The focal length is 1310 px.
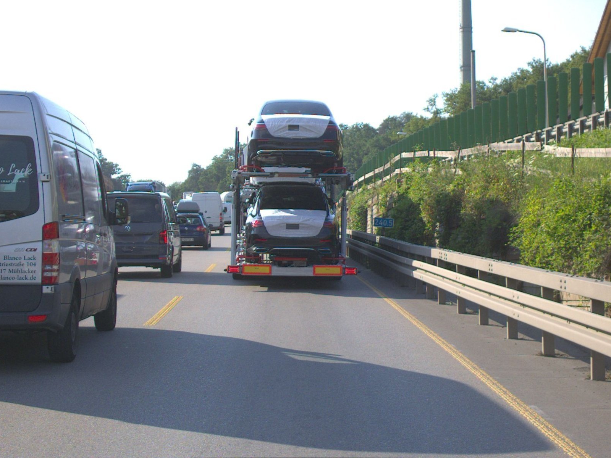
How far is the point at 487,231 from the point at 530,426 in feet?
57.3

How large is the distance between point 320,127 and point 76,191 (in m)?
13.1

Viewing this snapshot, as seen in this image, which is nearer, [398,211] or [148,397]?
[148,397]

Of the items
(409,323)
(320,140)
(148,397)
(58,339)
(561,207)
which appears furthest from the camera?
(320,140)

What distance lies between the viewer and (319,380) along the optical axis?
39.3ft

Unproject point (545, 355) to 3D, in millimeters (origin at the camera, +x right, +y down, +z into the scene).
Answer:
(2631, 1382, 14355)

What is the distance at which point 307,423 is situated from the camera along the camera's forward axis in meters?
9.59

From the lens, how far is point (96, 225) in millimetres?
13888

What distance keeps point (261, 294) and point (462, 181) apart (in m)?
8.34

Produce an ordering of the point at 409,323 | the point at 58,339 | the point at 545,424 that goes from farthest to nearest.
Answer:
the point at 409,323 > the point at 58,339 > the point at 545,424

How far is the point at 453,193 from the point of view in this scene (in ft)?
101

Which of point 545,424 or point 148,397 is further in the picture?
point 148,397

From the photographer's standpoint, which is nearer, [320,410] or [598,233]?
[320,410]

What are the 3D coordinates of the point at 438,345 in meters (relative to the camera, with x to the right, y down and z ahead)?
(1.56, 1.37, 15.38)

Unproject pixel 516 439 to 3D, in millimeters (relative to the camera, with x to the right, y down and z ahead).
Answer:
(1457, 1444, 9065)

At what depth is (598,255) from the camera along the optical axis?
706 inches

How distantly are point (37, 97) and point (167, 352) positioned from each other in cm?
372

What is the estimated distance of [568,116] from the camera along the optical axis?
31.5 meters

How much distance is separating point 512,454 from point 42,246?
4.79 meters

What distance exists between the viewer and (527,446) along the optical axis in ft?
28.7

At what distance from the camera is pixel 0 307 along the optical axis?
11189 millimetres

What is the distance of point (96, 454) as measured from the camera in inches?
325

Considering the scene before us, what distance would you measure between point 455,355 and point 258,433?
5.60m
